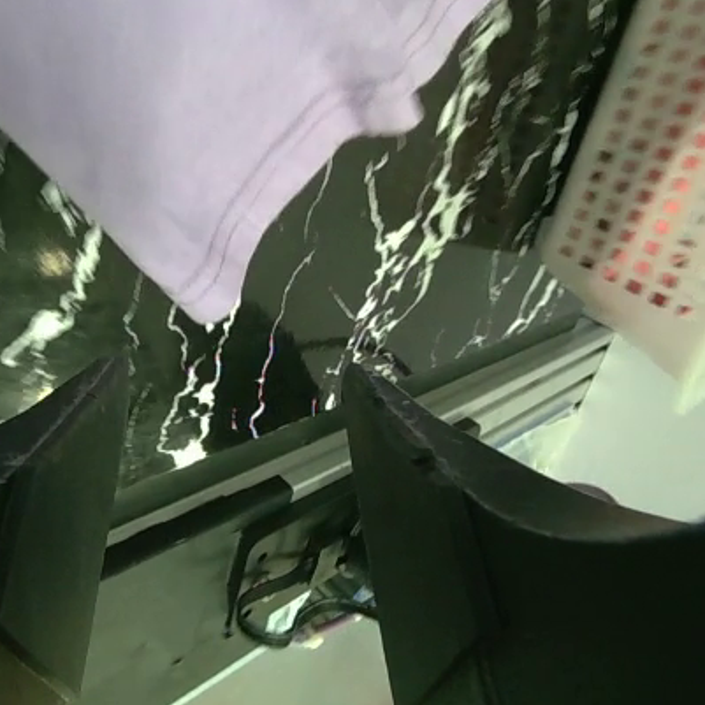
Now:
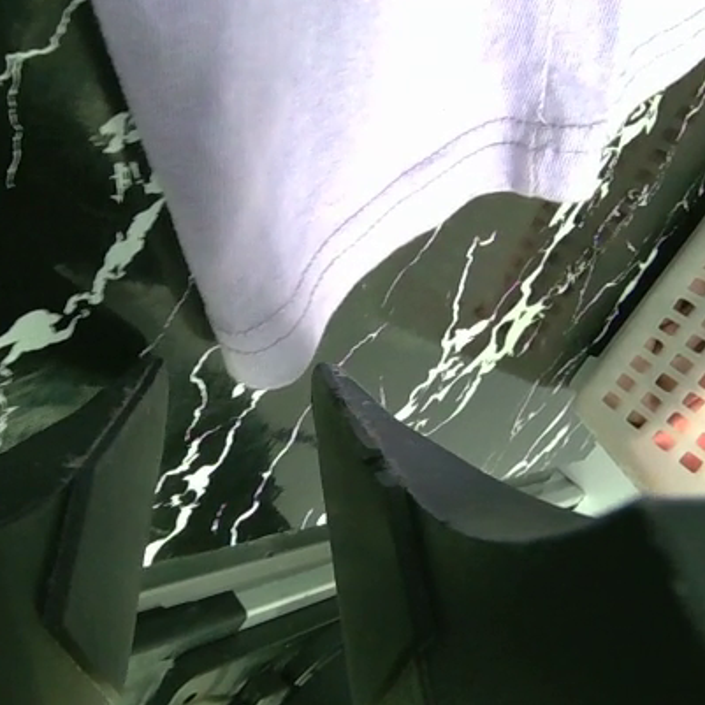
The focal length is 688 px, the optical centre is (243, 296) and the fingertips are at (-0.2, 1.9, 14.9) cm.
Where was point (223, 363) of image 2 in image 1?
[185, 313]
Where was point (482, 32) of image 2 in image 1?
[288, 42]
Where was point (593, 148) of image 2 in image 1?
[403, 91]
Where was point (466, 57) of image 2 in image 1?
[284, 59]
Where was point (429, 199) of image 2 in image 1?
[300, 159]
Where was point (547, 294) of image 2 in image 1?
[466, 183]
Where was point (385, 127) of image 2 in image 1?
[241, 124]
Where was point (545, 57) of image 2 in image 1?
[343, 41]
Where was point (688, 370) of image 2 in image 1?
[617, 210]
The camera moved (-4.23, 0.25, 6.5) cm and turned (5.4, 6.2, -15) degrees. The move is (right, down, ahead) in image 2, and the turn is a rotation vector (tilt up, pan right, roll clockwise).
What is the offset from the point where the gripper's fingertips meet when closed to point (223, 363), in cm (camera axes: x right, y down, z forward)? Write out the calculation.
Same point in image 1: (185, 313)
Lens distortion: small
With the camera's turn undone = (185, 313) rotated by (-5.4, -6.2, 15) degrees = (98, 352)
Shift in x = 98 - 223 = -125 px
Pixels from centre = 98 - 243 = -145 px
Depth = (focal length × move right - pixels from centre × move ahead) / shift = (688 × (-4.23) - (-145) × 6.5) / (-125) = (-2910.24 - (-942.5)) / (-125) = -1967.74 / (-125) = 15.7 cm
Right of the camera = (x - centre x) × depth / focal length = (223 - 243) × 15.7 / 688 = -0.5 cm
Down from the camera = (y - centre y) × depth / focal length = (363 - 296) × 15.7 / 688 = 1.5 cm
Offset = (right, down, depth) - fingertips = (-0.5, 1.5, 15.7) - (-0.2, 1.9, 14.9) = (-0.3, -0.4, 0.8) cm
Would closing now pinch that exact spot? maybe
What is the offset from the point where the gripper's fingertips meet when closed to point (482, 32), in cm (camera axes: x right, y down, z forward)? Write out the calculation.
Same point in image 1: (288, 42)
Lens distortion: small
With the camera's turn undone = (288, 42) rotated by (-5.4, -6.2, 15) degrees = (268, 124)
Shift in x = 268 - 482 = -214 px
Pixels from centre = 268 - 243 = 25 px
Depth = (focal length × move right - pixels from centre × move ahead) / shift = (688 × (-4.23) - 25 × 6.5) / (-214) = (-2910.24 - 162.5) / (-214) = -3072.74 / (-214) = 14.4 cm
Right of the camera = (x - centre x) × depth / focal length = (482 - 243) × 14.4 / 688 = 5.0 cm
Down from the camera = (y - centre y) × depth / focal length = (32 - 296) × 14.4 / 688 = -5.5 cm
Offset = (right, down, depth) - fingertips = (5.0, -5.5, 14.4) - (-0.2, 1.9, 14.9) = (5.2, -7.4, -0.5) cm
Would closing now pinch that exact spot? no
